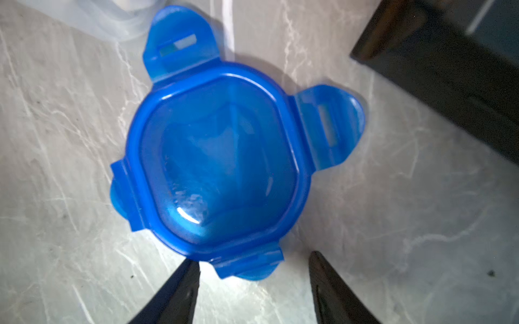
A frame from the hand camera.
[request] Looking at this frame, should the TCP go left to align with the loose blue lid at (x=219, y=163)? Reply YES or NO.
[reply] YES
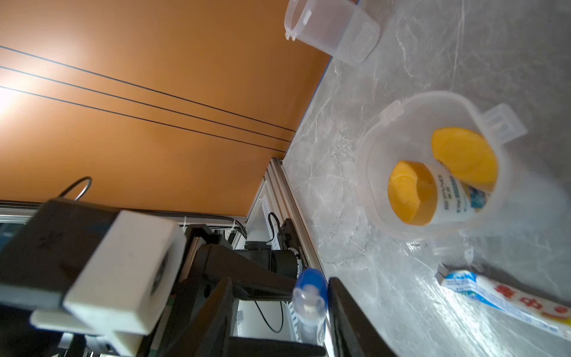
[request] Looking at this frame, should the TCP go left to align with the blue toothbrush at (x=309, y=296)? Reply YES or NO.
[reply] NO
